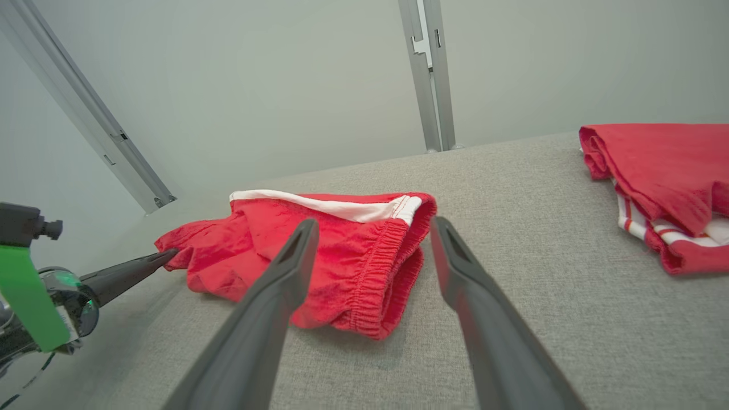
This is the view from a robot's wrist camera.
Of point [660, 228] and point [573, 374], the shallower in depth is point [573, 374].
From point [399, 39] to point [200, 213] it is 518 mm.
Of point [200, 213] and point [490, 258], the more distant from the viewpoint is point [200, 213].
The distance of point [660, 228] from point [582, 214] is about 53 mm.
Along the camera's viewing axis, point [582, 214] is 233 mm out.
